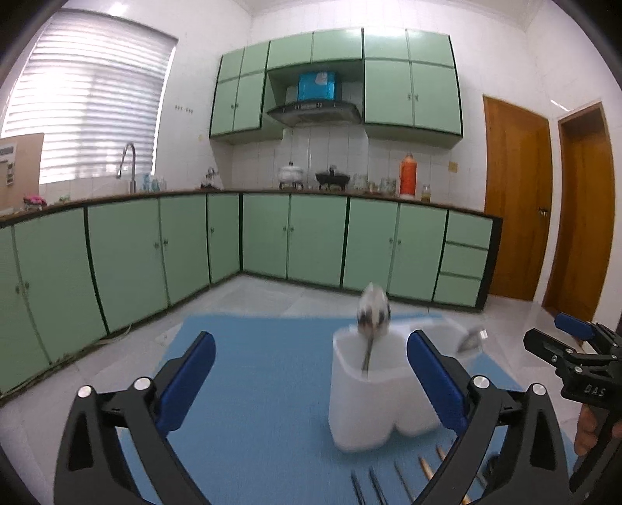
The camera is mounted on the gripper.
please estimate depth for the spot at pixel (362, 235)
About 170.6 cm.
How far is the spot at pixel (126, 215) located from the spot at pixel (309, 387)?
About 125.6 cm.
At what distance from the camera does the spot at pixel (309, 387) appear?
About 29.0 cm.
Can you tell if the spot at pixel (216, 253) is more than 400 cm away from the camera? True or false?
False.
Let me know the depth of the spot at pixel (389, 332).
About 22.8 cm.
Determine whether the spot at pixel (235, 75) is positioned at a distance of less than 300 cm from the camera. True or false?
True.
